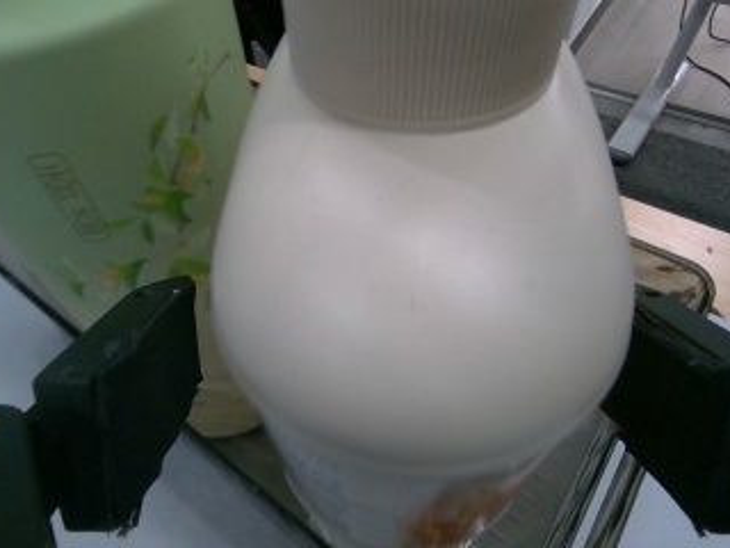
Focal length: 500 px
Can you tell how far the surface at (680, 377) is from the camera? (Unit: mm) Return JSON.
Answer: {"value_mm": 74}
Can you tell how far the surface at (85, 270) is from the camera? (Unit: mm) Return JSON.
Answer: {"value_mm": 123}
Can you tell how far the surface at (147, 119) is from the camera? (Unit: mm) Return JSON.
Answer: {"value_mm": 100}
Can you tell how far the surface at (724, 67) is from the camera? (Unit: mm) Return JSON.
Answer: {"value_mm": 1476}
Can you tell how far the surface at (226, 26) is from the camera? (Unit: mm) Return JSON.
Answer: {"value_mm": 110}
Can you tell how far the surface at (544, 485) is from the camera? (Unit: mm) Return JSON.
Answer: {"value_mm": 208}
